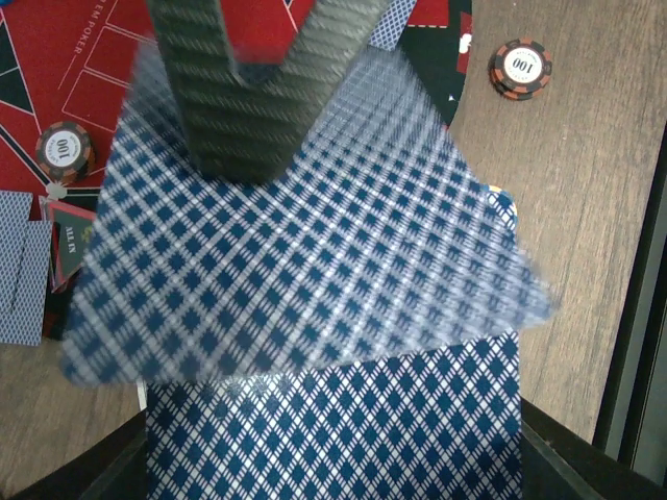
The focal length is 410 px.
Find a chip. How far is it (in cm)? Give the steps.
Position in the image: (66, 153)
Opposite edges: (55, 123), (74, 181)
Apparent span = sqrt((74 - 55)**2 + (181 - 123)**2) = 61 px
Actual span ~ 4.3 cm
Distance from the camera = focal length * actual span / apparent span = 410 * 4.3 / 61 = 28.9 cm
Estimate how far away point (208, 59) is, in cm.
6.1
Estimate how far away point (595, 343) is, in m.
0.269
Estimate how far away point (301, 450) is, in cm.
6.6
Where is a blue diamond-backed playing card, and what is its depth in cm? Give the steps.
Position in the image: (22, 322)
Opposite edges: (18, 343), (31, 222)
Apparent span = sqrt((31 - 18)**2 + (343 - 222)**2) = 122 px
Actual span ~ 8.4 cm
Distance from the camera = focal length * actual span / apparent span = 410 * 8.4 / 122 = 28.2 cm
